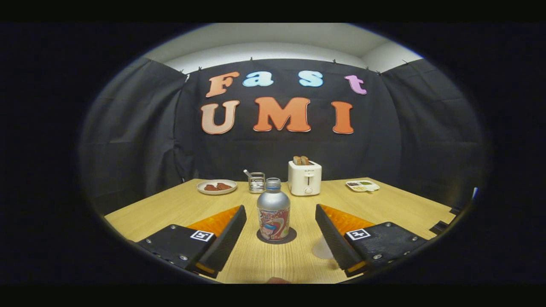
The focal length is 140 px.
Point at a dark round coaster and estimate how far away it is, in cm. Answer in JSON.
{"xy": [292, 235], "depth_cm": 29.3}
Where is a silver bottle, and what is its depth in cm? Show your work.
Position in the image: (273, 210)
Edge pixels: (257, 208), (290, 208)
Size in the image = 290 - 257 = 33 px
True size: about 6.4 cm
Depth = focal length * true size / size in the image = 140 * 6.4 / 33 = 27.2 cm
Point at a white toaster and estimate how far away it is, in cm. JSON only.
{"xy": [304, 178], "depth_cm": 52.7}
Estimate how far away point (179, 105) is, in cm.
81.9
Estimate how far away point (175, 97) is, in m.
0.784
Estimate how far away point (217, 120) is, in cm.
84.2
